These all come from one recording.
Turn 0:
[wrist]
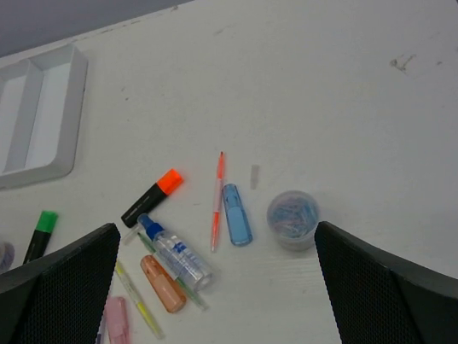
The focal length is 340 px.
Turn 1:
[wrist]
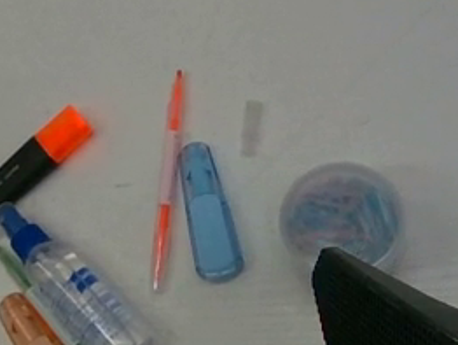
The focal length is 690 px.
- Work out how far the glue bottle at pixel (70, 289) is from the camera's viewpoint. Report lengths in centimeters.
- roughly 39.2 cm
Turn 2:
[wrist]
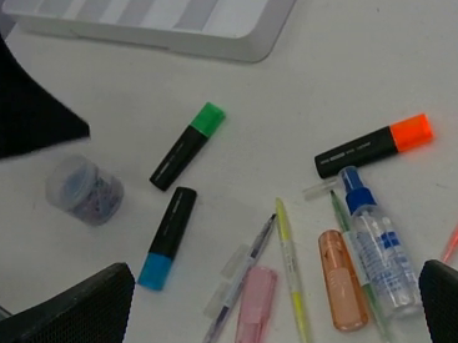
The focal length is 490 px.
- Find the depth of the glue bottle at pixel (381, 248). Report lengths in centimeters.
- roughly 36.4 cm
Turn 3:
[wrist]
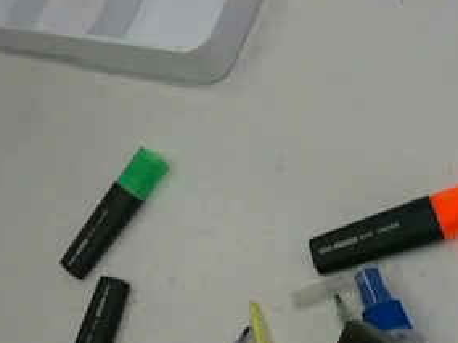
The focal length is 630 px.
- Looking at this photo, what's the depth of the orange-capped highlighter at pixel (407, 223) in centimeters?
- roughly 36.6 cm
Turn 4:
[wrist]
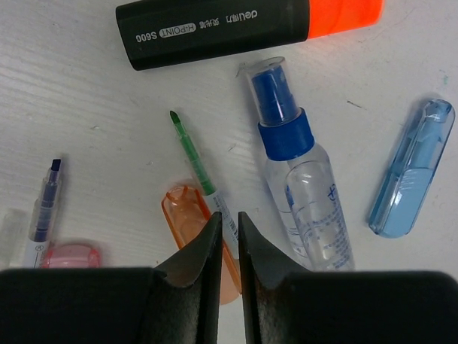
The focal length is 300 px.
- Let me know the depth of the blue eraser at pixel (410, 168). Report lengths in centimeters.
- roughly 16.2 cm
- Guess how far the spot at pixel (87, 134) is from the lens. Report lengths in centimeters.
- roughly 13.6 cm
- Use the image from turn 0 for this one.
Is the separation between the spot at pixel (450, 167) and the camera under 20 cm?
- nope
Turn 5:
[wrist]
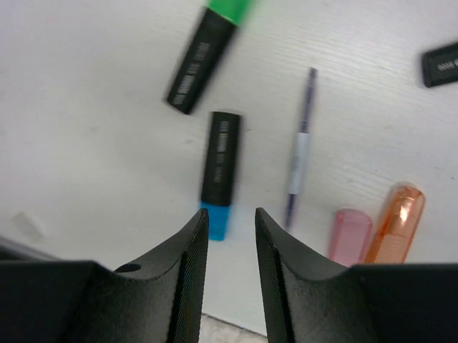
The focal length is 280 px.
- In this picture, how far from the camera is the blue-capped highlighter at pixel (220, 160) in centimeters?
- roughly 21.6 cm
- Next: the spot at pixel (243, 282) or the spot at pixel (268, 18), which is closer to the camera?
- the spot at pixel (268, 18)
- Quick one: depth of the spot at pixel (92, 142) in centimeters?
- roughly 24.6 cm
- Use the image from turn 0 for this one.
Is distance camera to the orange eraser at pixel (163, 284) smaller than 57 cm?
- yep
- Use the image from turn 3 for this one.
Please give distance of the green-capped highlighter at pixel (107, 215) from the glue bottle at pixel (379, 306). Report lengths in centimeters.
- roughly 19.9 cm
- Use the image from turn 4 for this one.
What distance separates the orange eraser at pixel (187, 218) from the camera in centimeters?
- roughly 15.3 cm
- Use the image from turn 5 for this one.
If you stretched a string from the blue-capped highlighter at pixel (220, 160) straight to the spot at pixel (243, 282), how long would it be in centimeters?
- roughly 11.8 cm
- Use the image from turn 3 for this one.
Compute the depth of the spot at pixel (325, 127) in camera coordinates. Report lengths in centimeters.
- roughly 42.8 cm
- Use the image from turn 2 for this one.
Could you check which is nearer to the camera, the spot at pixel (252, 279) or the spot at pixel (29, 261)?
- the spot at pixel (252, 279)
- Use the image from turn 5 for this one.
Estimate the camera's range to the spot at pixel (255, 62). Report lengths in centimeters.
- roughly 20.6 cm
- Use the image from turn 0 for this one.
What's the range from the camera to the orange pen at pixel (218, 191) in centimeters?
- roughly 46.5 cm
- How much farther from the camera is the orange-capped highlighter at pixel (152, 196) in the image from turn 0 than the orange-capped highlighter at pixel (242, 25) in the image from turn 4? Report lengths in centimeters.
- 36.2 cm
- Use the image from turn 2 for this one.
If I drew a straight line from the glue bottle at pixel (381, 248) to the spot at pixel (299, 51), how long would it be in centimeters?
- roughly 24.8 cm
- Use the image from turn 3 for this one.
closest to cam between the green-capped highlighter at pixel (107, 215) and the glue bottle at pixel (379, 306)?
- the glue bottle
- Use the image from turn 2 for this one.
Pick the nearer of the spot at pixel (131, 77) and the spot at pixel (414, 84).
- the spot at pixel (414, 84)
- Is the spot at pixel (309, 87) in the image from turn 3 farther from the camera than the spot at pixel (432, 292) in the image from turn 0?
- yep
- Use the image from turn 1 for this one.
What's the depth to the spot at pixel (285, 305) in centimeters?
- roughly 39.1 cm
